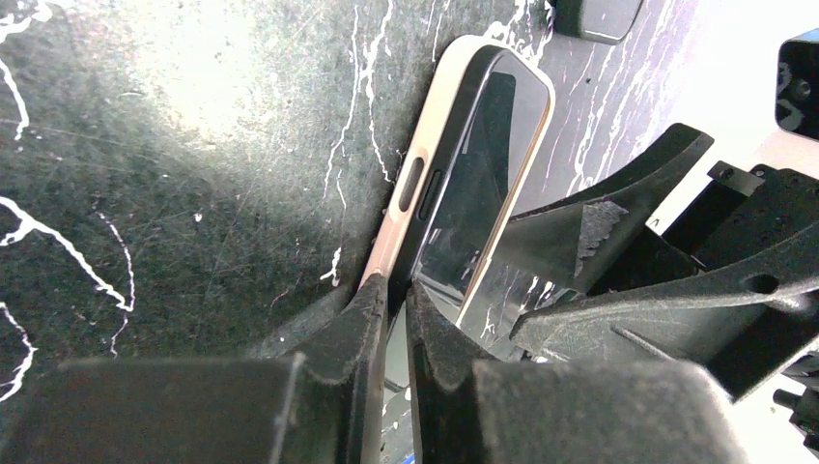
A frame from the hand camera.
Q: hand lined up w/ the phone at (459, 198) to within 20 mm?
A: No.
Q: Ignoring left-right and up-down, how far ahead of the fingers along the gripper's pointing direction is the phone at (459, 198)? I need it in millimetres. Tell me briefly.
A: Roughly 23 mm ahead of the tips.
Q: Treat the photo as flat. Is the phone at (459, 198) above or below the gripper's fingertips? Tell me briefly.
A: In the photo, the phone at (459, 198) is above the gripper's fingertips.
